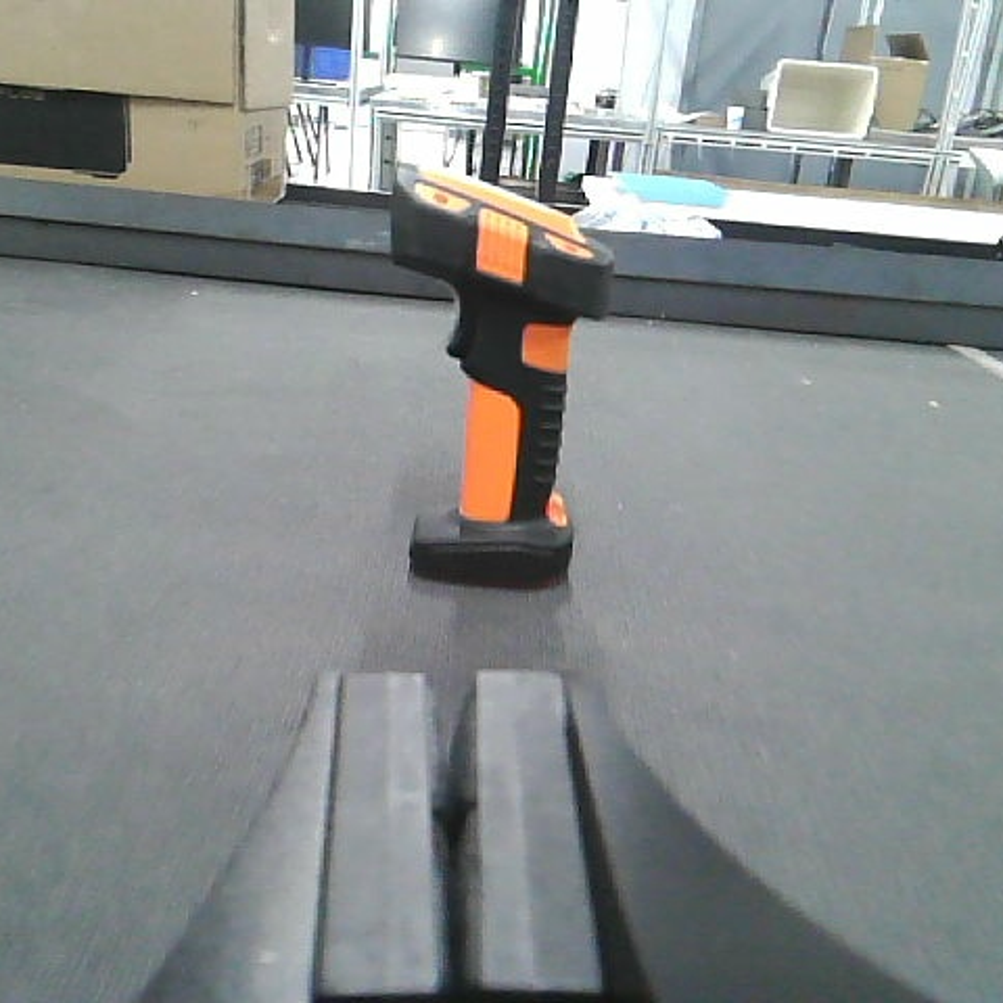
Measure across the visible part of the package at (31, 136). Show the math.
Actual span ≈ 8.3 cm
Edges: (28, 178), (36, 89)
Span in the image = √((36 - 28)² + (178 - 89)²) = 89 px
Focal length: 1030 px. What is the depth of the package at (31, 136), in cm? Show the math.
Distance from the camera = focal length × actual span / span in the image = 1030 × 8.3 / 89 = 96.1 cm
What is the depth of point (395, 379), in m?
0.769
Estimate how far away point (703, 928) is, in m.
0.076
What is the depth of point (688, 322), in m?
0.990
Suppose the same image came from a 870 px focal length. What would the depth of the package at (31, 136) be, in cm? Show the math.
Distance from the camera = focal length × actual span / span in the image = 870 × 8.3 / 89 = 81.1 cm
